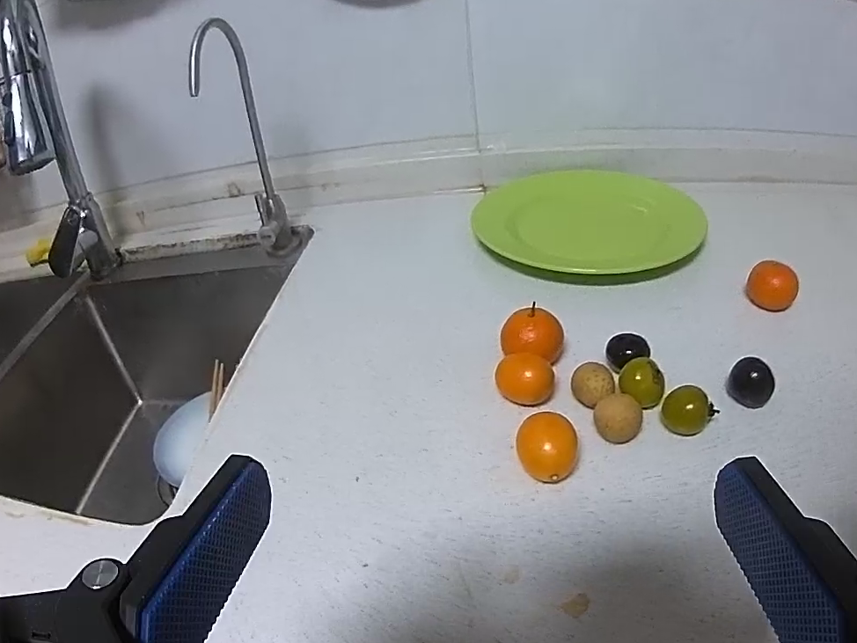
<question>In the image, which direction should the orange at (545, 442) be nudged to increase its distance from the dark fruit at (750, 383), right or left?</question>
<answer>left</answer>
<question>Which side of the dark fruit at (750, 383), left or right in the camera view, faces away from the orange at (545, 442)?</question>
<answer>right</answer>
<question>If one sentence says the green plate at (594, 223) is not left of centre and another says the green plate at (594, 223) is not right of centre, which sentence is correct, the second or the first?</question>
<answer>the first</answer>
